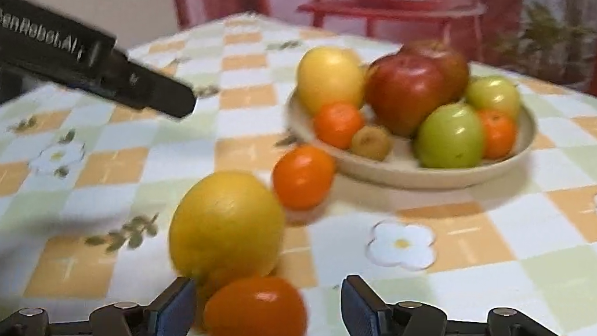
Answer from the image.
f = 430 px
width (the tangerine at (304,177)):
3.6 centimeters
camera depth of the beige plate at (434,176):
23.9 centimeters
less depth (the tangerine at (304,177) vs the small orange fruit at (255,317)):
The small orange fruit
